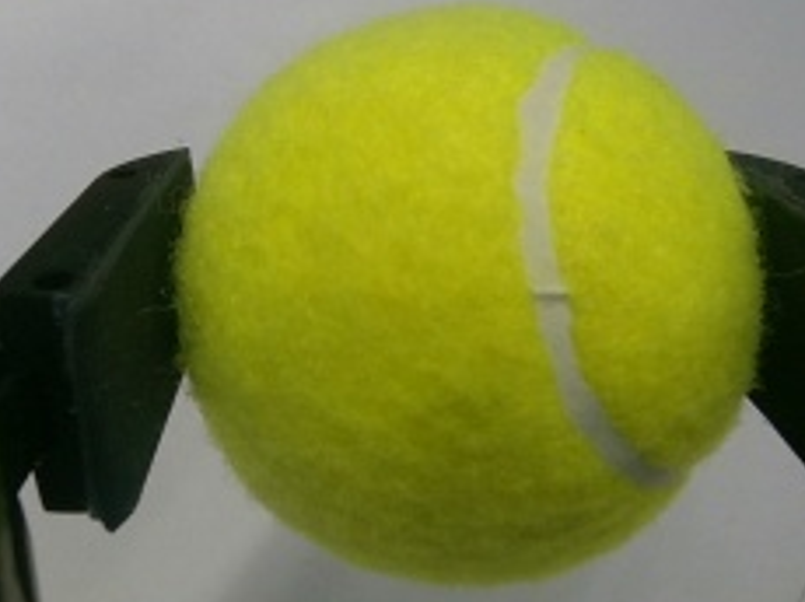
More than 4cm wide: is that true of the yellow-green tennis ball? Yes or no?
Yes
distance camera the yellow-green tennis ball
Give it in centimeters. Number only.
7.5
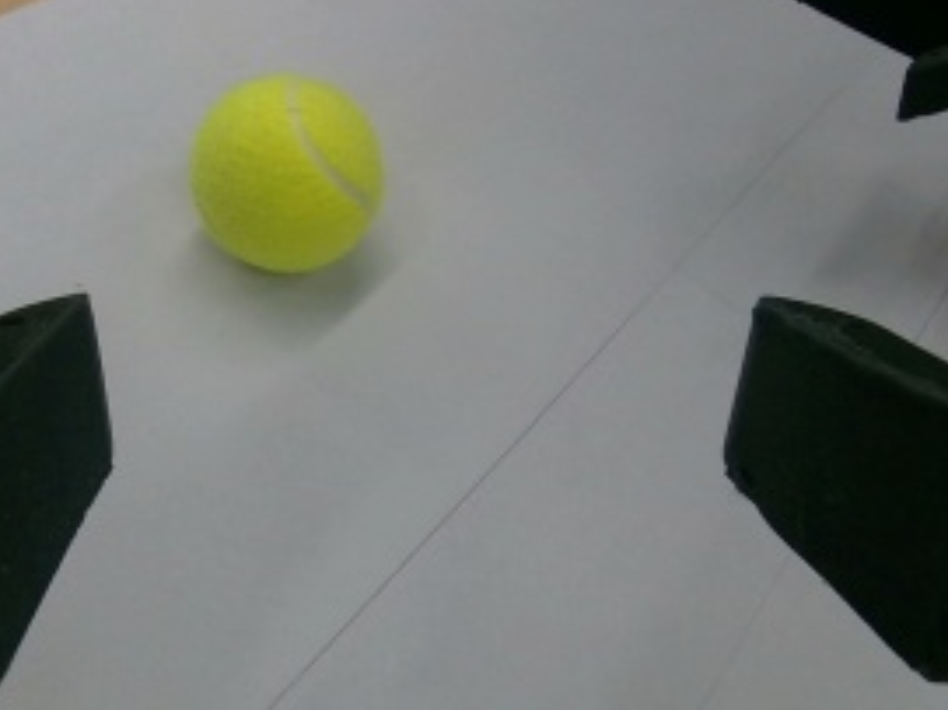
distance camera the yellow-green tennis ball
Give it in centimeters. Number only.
23.4
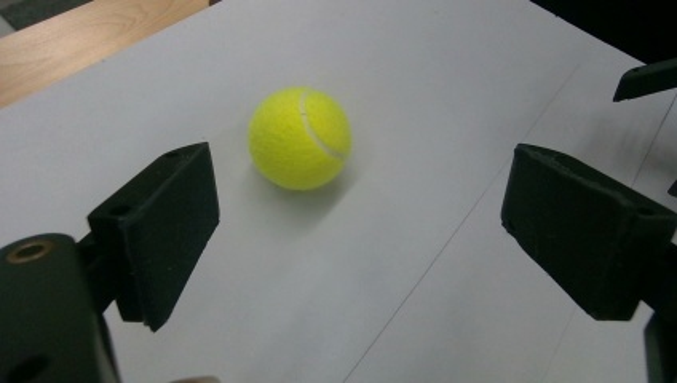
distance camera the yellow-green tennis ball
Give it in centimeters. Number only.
19.7
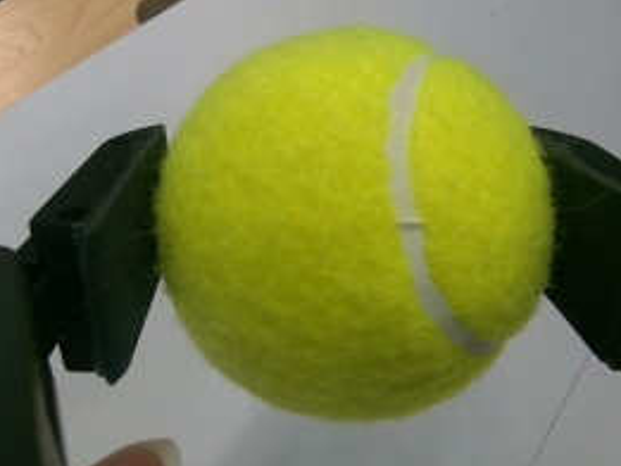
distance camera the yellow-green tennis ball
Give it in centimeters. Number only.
7.4
